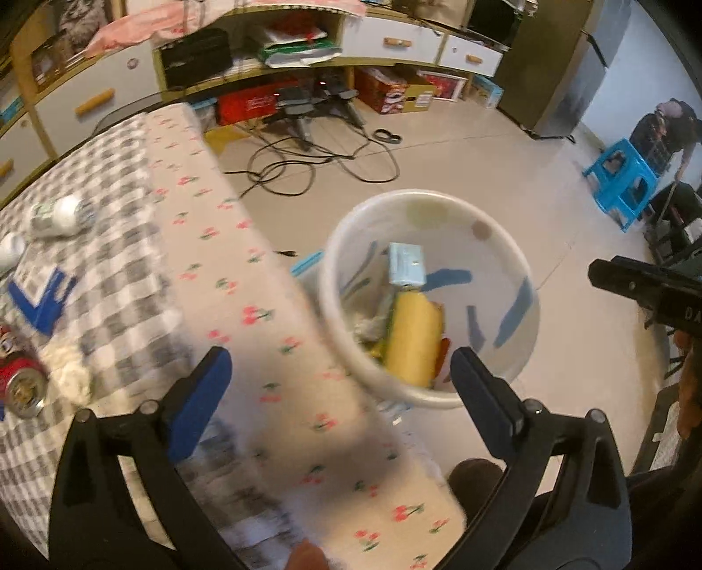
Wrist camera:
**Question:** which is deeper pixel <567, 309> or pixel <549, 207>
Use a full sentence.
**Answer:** Comparing pixel <549, 207> and pixel <567, 309>, the more distant object is pixel <549, 207>.

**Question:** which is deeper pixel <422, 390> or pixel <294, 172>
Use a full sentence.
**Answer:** Comparing pixel <294, 172> and pixel <422, 390>, the more distant object is pixel <294, 172>.

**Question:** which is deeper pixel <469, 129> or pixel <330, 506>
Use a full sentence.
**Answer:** Comparing pixel <330, 506> and pixel <469, 129>, the more distant object is pixel <469, 129>.

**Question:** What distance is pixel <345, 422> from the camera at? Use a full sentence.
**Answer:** Pixel <345, 422> appears at a camera distance of 13.2 cm.

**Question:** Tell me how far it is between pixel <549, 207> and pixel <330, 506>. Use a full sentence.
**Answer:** The actual distance between pixel <549, 207> and pixel <330, 506> is close to 113.8 cm.

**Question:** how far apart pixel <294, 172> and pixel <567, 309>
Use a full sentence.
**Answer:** The straight-line distance between pixel <294, 172> and pixel <567, 309> is 86.8 cm.

